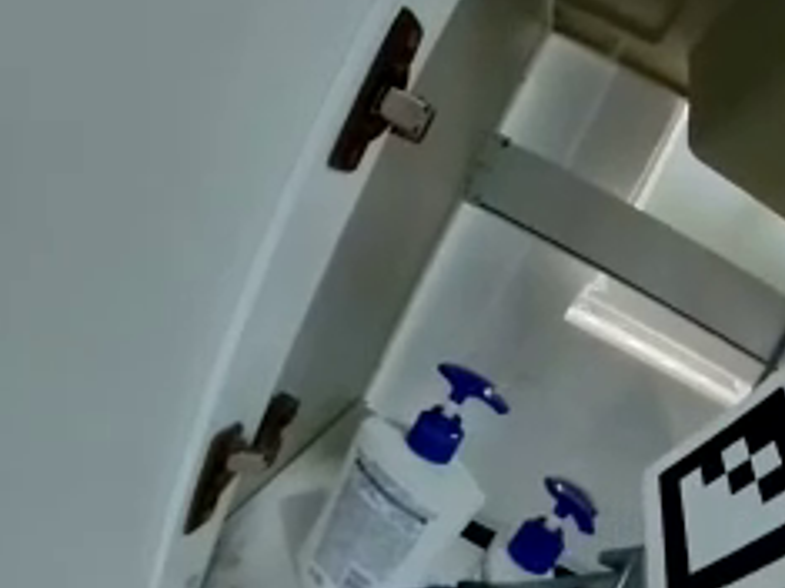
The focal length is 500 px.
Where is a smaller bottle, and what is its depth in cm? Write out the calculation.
Location: (402, 502)
Opposite edges: (345, 463), (467, 519)
Size in the image = sqrt((467 - 345)**2 + (519 - 463)**2) = 134 px
Real size ~ 8.0 cm
Depth = focal length * real size / size in the image = 500 * 8.0 / 134 = 29.9 cm
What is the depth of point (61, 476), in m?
0.120
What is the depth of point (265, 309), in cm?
17.9
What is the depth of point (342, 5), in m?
0.126
